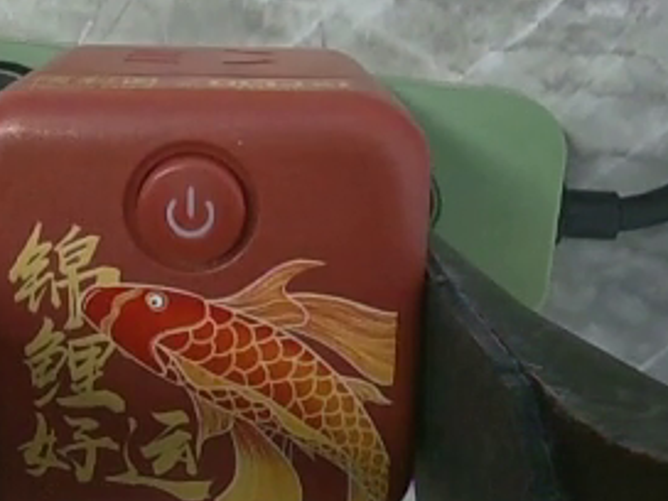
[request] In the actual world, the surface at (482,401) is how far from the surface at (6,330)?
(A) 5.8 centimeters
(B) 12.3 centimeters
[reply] A
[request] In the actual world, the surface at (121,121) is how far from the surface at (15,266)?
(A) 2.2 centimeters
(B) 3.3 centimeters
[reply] A
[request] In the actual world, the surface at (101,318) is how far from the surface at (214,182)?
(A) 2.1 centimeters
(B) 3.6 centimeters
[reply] A
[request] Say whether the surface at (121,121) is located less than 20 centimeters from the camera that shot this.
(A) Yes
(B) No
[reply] A
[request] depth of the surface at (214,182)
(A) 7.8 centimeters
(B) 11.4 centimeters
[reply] B
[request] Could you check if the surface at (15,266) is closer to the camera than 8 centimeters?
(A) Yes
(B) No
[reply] B
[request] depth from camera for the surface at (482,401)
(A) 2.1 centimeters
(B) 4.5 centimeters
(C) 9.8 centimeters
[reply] C
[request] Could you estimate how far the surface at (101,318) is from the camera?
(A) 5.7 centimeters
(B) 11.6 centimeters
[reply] B
